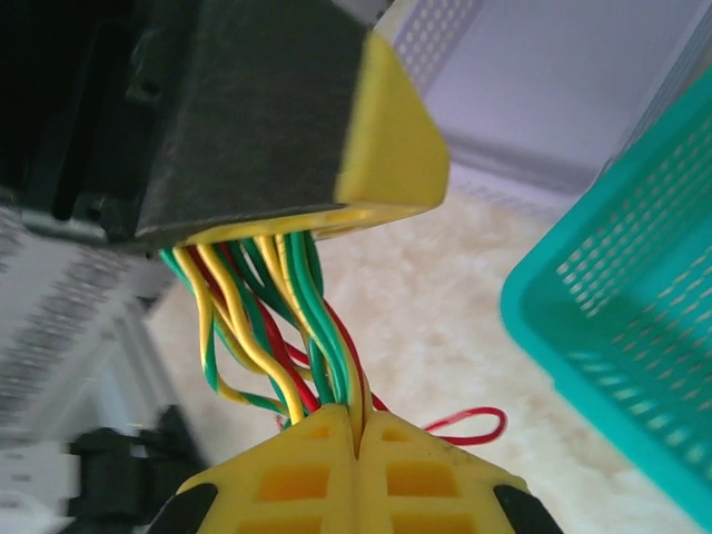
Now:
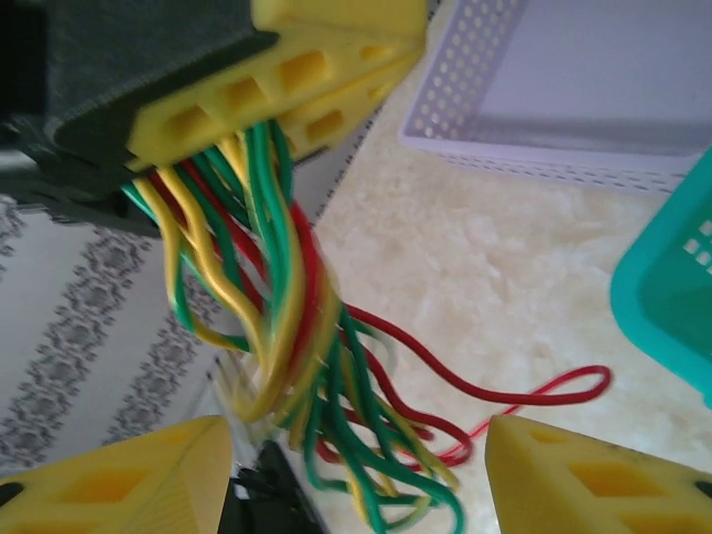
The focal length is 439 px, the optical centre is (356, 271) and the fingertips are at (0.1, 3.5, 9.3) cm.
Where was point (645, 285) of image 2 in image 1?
[527, 294]
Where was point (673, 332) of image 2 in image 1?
[540, 333]
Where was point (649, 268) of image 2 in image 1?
[530, 281]
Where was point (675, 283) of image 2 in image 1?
[548, 295]
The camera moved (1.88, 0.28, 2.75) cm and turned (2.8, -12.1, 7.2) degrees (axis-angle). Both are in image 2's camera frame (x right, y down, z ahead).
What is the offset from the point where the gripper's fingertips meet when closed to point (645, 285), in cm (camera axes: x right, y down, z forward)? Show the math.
In image 1: (527, 294)
Lens distortion: small
Without the rotation = (527, 294) rotated by (-2.8, 12.1, -7.2) degrees = (649, 289)
Parallax in x = 649 - 645 = 4 px, too small to triangulate
Estimated depth: about 20.6 cm
Right of the camera: about 13.8 cm
Down from the camera: about 0.6 cm
From the fingertips = (right, down, depth) - fingertips = (13.8, 0.6, 20.6) - (0.1, 3.5, 9.3) = (13.7, -2.9, 11.3) cm
Would closing now pinch that exact spot? no
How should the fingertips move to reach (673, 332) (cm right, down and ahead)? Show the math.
In image 1: (540, 333)
Lens distortion: small
Without the rotation = (540, 333) rotated by (-2.8, 12.1, -7.2) degrees = (672, 331)
Parallax in x = 672 - 673 = -1 px, too small to triangulate
Estimated depth: about 19.5 cm
Right of the camera: about 14.3 cm
Down from the camera: about 2.7 cm
From the fingertips = (right, down, depth) - fingertips = (14.3, 2.7, 19.5) - (0.1, 3.5, 9.3) = (14.2, -0.8, 10.2) cm
Would closing now pinch that exact spot? no
